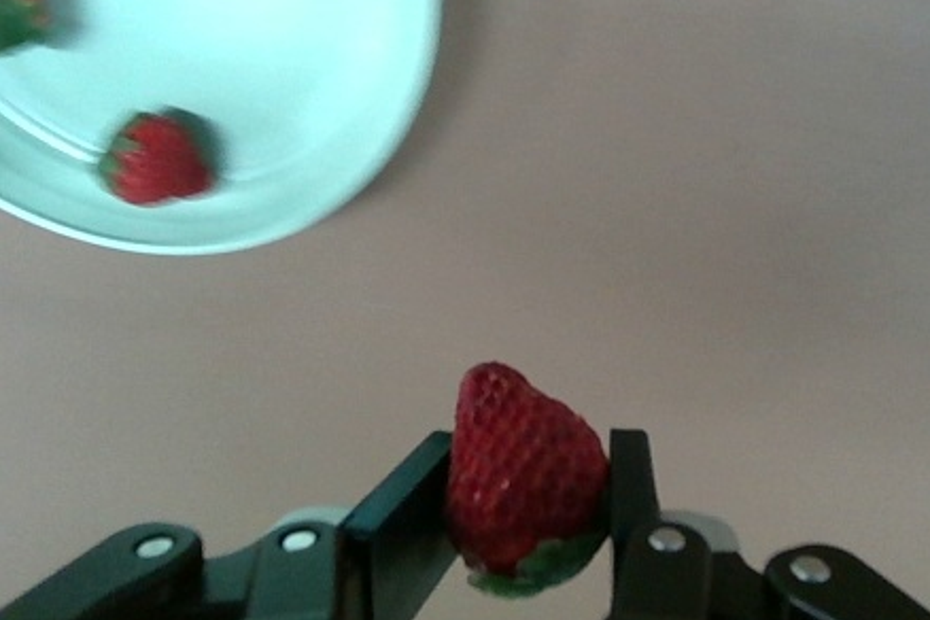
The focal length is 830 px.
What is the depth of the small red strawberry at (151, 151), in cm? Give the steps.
Physical span ~ 2.9 cm
Opposite edges: (143, 112), (162, 199)
Span in the image = sqrt((162 - 143)**2 + (199 - 112)**2) = 89 px
Distance from the camera = focal length * physical span / span in the image = 830 * 2.9 / 89 = 27.0 cm
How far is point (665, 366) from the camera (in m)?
0.34
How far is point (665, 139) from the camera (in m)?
0.29
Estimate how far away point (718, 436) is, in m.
0.35
